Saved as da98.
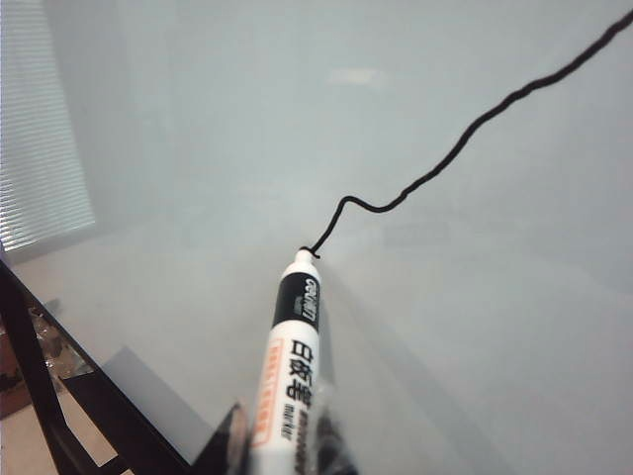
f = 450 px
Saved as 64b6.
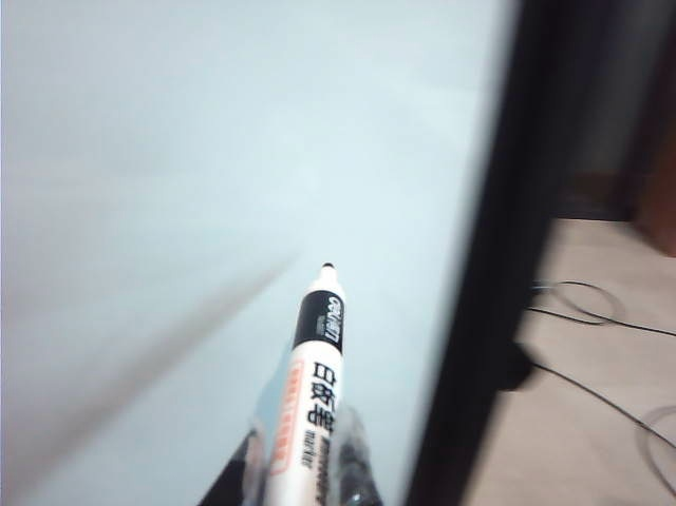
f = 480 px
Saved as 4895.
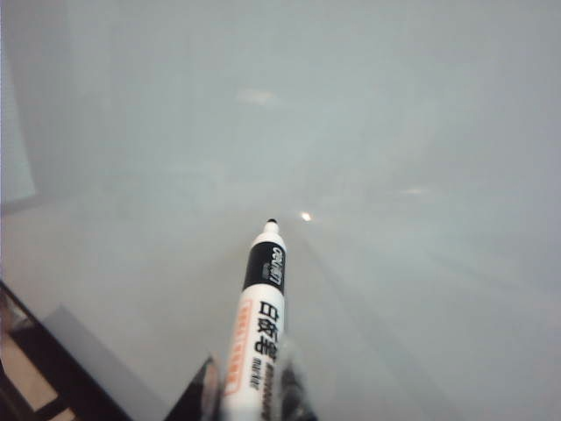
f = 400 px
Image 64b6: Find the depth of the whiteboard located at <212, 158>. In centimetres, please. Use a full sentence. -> The photo places the whiteboard located at <212, 158> at a depth of 18.6 cm.
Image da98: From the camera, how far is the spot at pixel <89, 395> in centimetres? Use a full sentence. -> The spot at pixel <89, 395> lies at roughly 48.5 cm from the camera.
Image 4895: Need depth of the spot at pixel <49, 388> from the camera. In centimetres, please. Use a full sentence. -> From where the picture was taken, the spot at pixel <49, 388> is about 46.7 cm away.
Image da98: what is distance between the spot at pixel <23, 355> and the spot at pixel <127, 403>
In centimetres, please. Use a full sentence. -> The spot at pixel <23, 355> and the spot at pixel <127, 403> are 49.5 cm apart.
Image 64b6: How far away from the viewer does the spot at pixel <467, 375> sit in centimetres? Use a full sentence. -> The distance between the lens and the spot at pixel <467, 375> is 24.4 cm.
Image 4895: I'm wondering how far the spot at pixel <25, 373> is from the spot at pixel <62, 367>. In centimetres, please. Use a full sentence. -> The real-world distance between the spot at pixel <62, 367> and the spot at pixel <25, 373> is approximately 4.4 cm.
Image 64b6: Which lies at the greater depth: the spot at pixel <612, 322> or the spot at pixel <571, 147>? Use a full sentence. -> Between the spot at pixel <612, 322> and the spot at pixel <571, 147>, the object deeper in the scene is the spot at pixel <612, 322>.
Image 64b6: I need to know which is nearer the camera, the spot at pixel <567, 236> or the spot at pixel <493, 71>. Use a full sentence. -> Measured from the camera, the closer of the spot at pixel <567, 236> and the spot at pixel <493, 71> is the spot at pixel <493, 71>.
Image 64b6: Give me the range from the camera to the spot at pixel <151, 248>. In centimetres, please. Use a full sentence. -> Measured from the camera, the spot at pixel <151, 248> is 20.2 cm away.
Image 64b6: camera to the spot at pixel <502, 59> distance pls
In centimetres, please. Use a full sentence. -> The camera's distance to the spot at pixel <502, 59> comes out to 18.0 cm.
